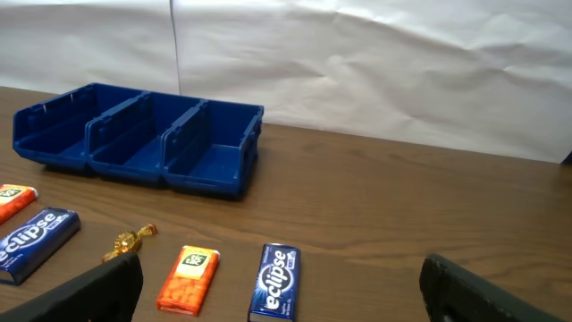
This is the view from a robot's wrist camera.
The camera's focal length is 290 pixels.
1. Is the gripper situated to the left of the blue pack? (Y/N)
N.
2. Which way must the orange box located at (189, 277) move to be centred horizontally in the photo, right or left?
Right.
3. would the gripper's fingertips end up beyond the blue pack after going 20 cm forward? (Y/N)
Y.
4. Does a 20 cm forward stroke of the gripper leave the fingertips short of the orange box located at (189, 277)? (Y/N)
N.
